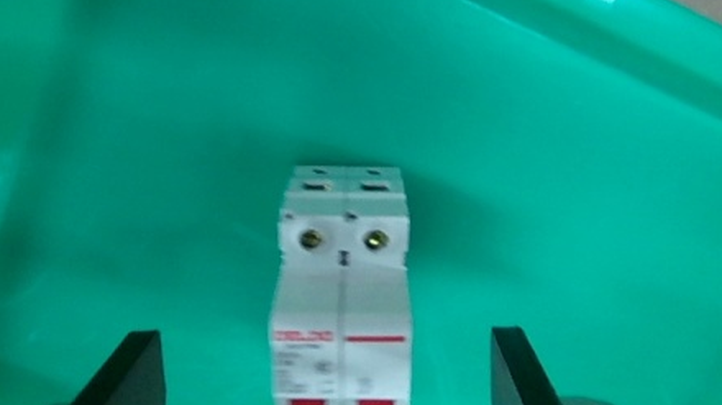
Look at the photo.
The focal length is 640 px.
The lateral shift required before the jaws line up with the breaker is 0.004 metres to the right.
